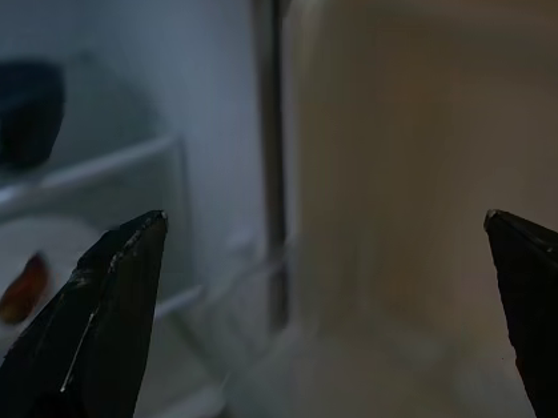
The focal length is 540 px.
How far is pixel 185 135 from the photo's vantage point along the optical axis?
436mm

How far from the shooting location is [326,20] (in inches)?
9.52

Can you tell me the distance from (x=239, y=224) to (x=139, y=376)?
12.56 inches

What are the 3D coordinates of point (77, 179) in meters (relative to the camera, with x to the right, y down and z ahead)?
(-0.161, -0.024, 0.430)

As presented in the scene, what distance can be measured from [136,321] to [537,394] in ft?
0.224

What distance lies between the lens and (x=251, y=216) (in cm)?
38.9

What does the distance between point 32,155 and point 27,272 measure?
0.151 metres

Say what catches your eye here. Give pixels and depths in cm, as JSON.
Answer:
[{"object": "white bowl", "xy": [4, 274], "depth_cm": 50.6}]

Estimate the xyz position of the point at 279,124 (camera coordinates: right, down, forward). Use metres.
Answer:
(0.000, -0.055, 0.340)

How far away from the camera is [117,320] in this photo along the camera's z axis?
83 millimetres

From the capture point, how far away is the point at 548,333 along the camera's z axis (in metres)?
0.085

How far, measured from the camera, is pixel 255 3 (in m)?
0.289

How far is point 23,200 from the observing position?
1.357 feet

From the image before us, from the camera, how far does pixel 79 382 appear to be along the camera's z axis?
6.9cm

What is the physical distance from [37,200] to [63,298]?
376 mm
